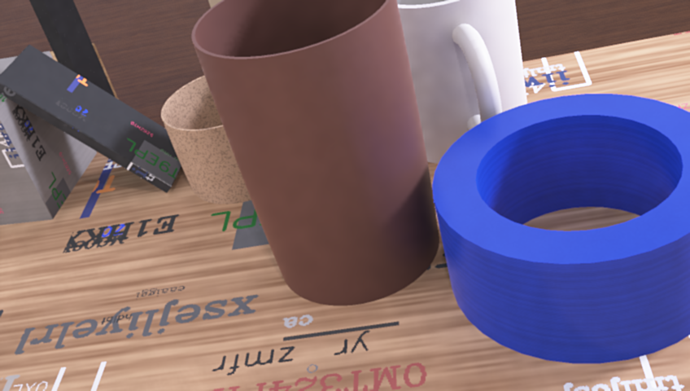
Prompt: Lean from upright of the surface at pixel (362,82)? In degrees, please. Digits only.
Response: 0

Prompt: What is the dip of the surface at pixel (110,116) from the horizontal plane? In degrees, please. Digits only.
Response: 47

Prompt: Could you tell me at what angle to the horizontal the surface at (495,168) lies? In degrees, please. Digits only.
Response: 90

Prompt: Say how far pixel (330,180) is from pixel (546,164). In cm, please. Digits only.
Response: 10.3

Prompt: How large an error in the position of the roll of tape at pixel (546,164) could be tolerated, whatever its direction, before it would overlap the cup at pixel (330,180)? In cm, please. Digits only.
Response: 0.7

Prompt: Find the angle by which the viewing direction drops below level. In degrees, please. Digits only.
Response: 34

